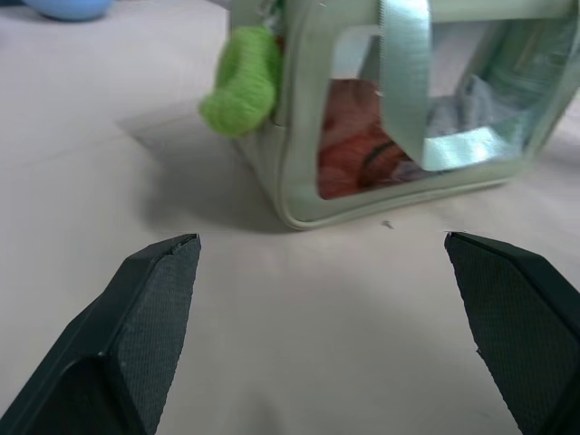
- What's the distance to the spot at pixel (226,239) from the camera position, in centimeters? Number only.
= 22.6
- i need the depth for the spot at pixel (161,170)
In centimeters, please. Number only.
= 27.0
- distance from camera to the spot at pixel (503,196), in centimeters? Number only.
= 29.8
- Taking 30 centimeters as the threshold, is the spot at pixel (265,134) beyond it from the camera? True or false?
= false
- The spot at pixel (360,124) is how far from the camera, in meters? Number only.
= 0.210
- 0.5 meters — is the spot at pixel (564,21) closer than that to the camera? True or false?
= true
